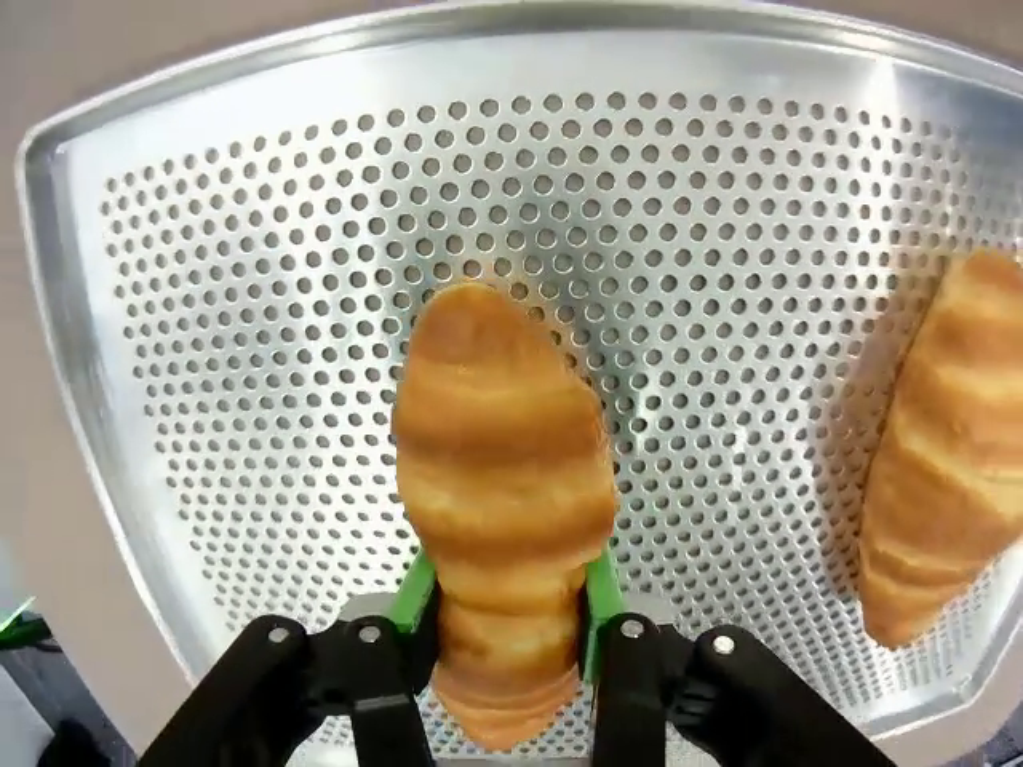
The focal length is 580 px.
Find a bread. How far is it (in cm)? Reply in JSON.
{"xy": [505, 478], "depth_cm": 11.3}
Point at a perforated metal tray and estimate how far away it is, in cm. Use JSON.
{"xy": [729, 195], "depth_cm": 14.1}
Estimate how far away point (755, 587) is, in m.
0.19
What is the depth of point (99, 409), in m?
0.17
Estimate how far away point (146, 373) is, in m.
0.17
